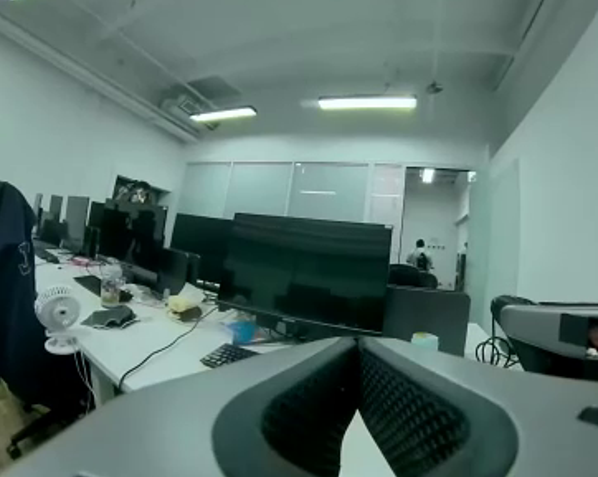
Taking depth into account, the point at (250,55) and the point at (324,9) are 4.9 feet apart.
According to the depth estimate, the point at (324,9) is 7.9 feet from the camera.
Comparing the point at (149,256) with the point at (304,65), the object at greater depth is the point at (304,65).
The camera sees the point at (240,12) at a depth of 8.8 feet.
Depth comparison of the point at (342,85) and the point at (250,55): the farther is the point at (342,85).
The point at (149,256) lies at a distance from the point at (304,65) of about 12.5 feet.
